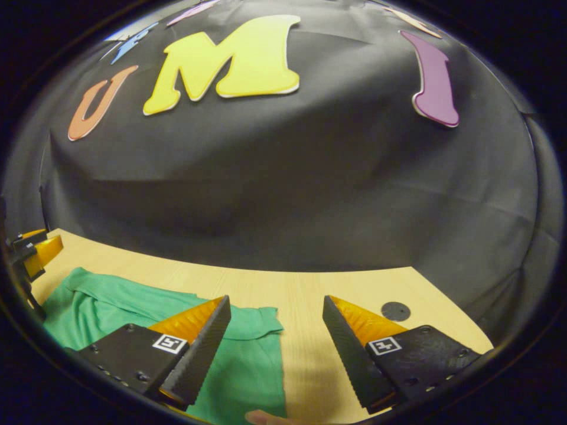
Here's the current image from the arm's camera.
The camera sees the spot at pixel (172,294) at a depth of 22.7 centimetres.
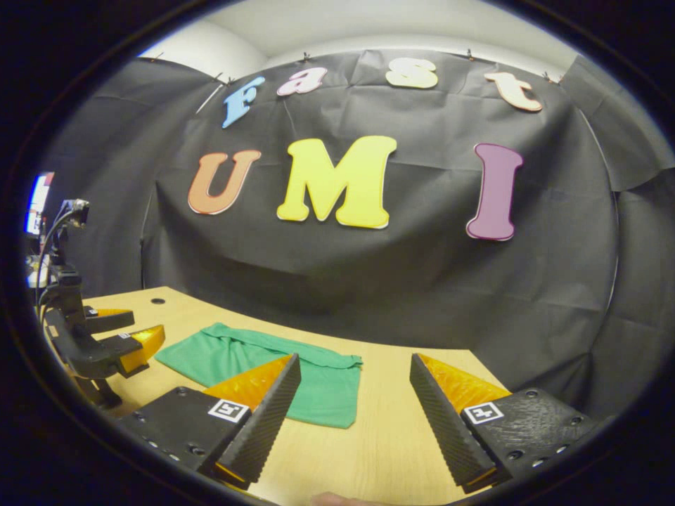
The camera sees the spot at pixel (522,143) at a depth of 42.1 centimetres.
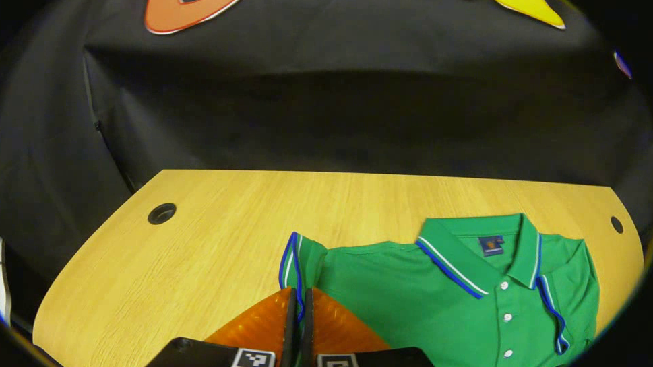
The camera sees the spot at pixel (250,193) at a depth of 31.8 centimetres.
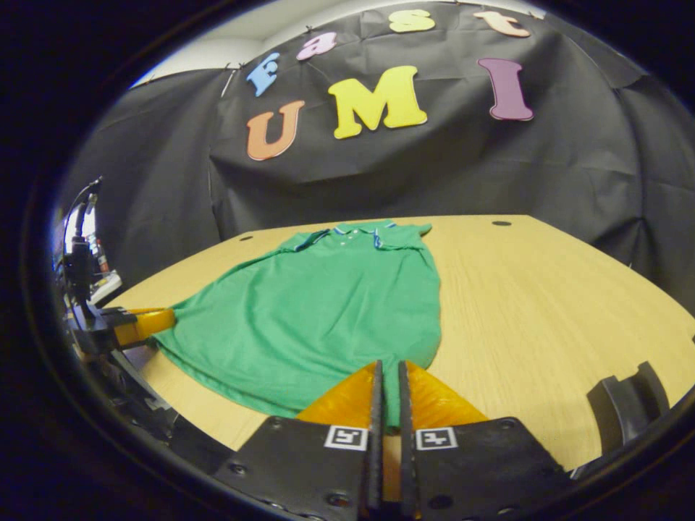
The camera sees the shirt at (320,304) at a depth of 26.6 centimetres.
